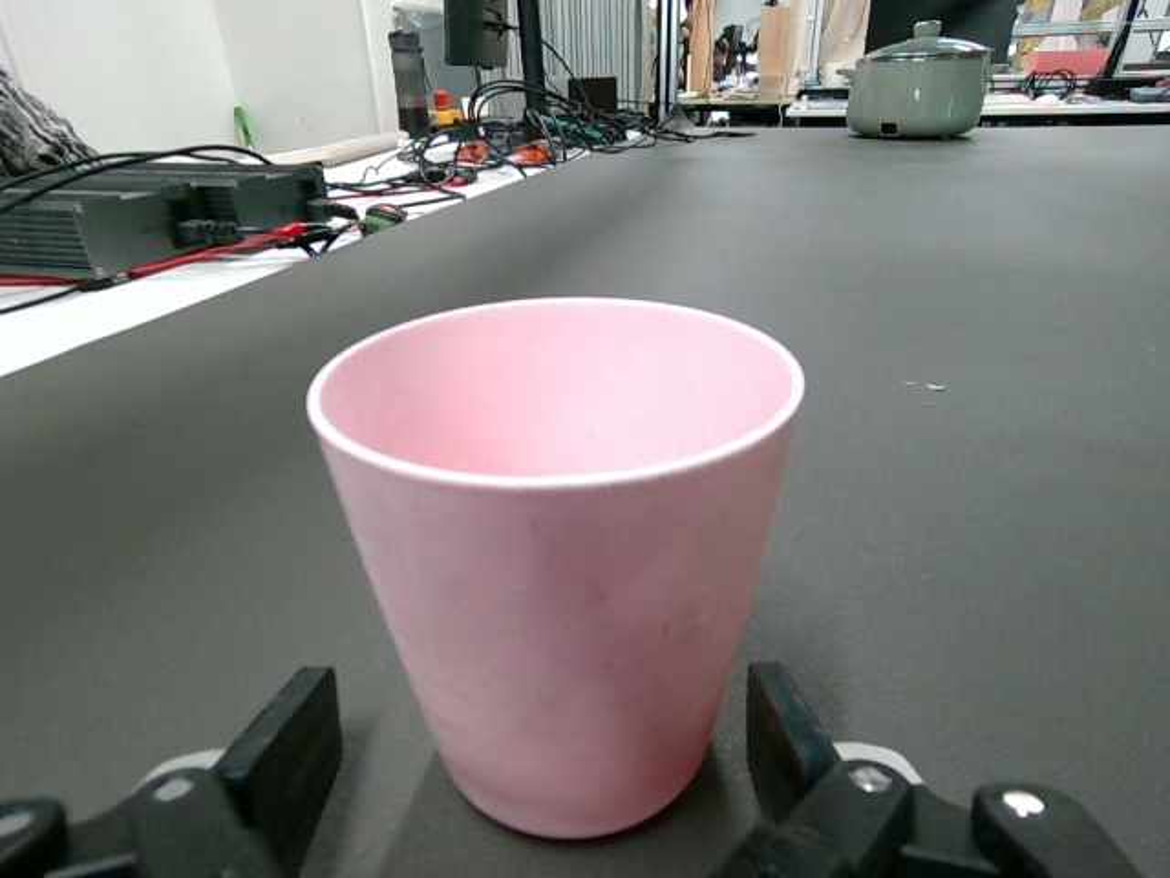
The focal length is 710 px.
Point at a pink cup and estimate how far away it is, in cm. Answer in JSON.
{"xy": [571, 553], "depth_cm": 8.5}
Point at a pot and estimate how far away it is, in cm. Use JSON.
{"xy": [920, 86], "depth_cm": 126.7}
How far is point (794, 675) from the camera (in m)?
0.162
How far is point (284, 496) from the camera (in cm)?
23.9
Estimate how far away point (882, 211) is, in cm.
67.2
